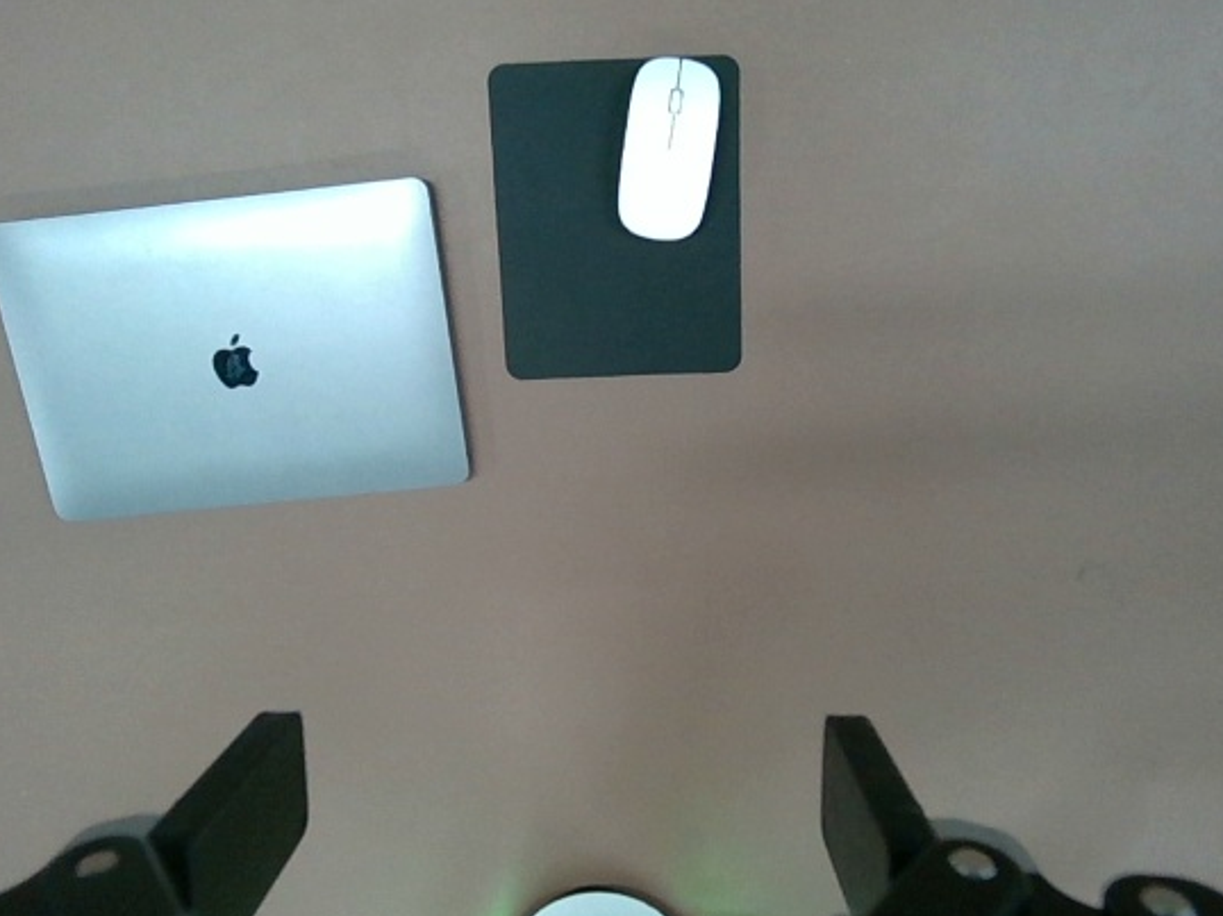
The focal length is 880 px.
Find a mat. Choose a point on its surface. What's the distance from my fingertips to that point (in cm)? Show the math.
Where the fingertips would meet: at (563, 761), depth ≈ 16.4 cm
Mat: at (612, 257), depth ≈ 59.9 cm
Forward = object depth − fingertip depth = 59.9 − 16.4 = 43.5 cm
Right of the fingertips ≈ 0.6 cm
Down from the fingertips ≈ -17.8 cm
Total distance = √(forward² + right² + down²) = √(43.5² + 0.6² + (-17.8)²) = 47.0 cm
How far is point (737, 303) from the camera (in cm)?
60.8
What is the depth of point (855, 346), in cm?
61.7
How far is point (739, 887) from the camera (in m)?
0.722
